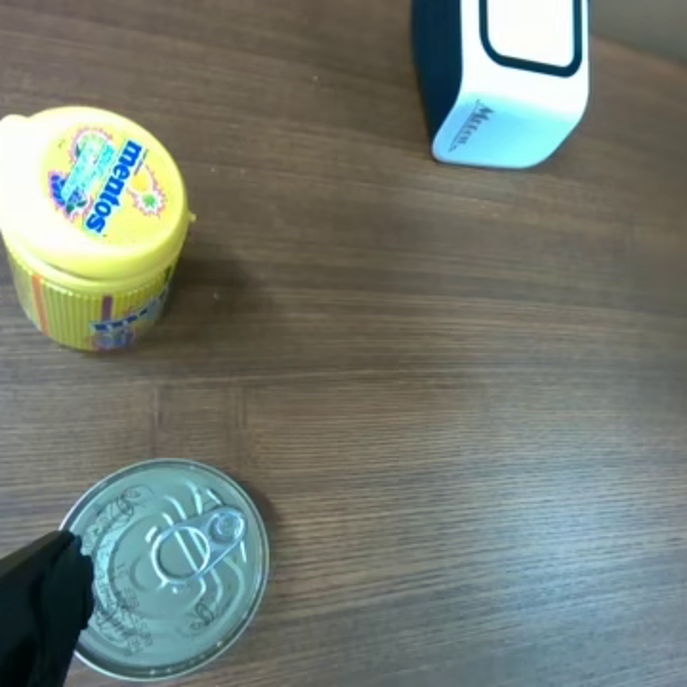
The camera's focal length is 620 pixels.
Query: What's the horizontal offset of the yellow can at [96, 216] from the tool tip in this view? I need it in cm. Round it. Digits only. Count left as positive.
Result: 9
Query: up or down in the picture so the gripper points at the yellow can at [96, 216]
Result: up
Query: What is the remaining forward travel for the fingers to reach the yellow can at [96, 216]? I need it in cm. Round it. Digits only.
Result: 11
